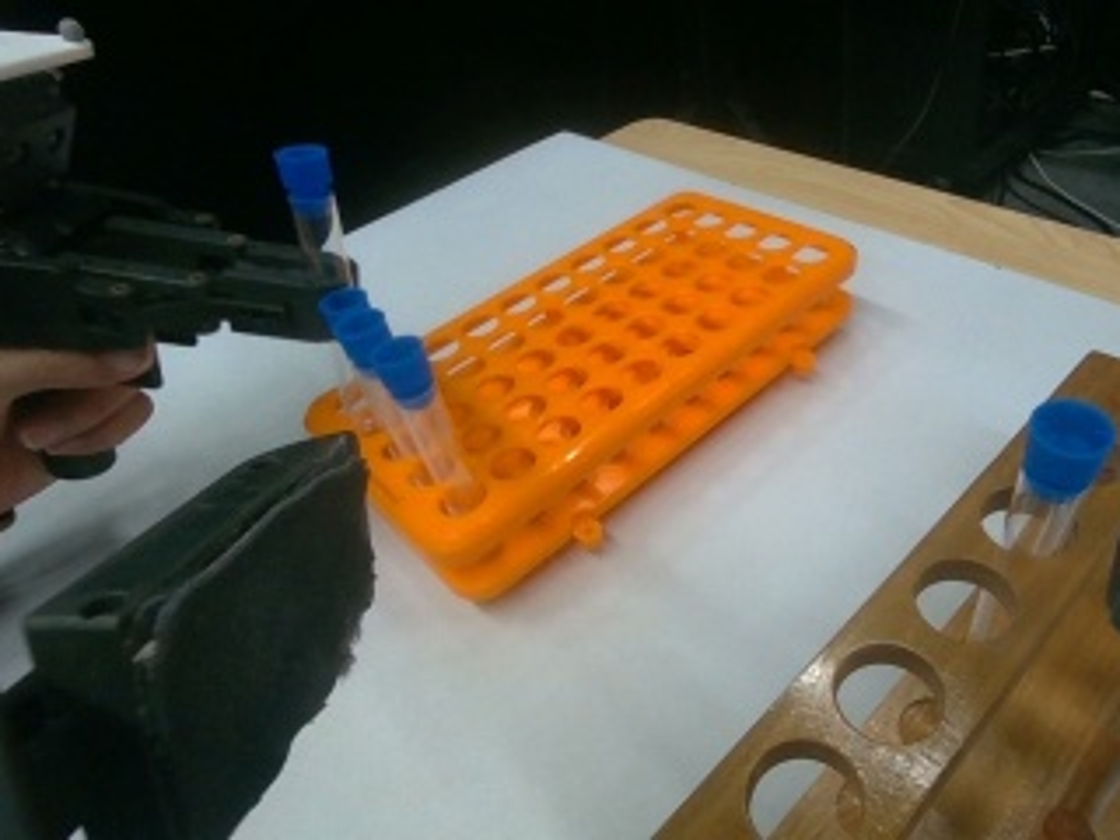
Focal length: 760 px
- If the blue cap near [1072, 428] stays put and the blue-capped tube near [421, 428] is nudged sideways toward it, is the blue-capped tube nudged left or right?
= right
- Using column numbers that increase to the right, is the column of the blue-capped tube the bigger number compared with the blue cap near [1072, 428]?
= no
- Of the blue cap near [1072, 428] and the blue-capped tube, is the blue-capped tube the one that isn't nearer the camera?
= yes
- Assuming the blue cap near [1072, 428] and the blue-capped tube were identical in real size, which would cover fewer pixels, the blue cap near [1072, 428] or the blue-capped tube?
= the blue-capped tube
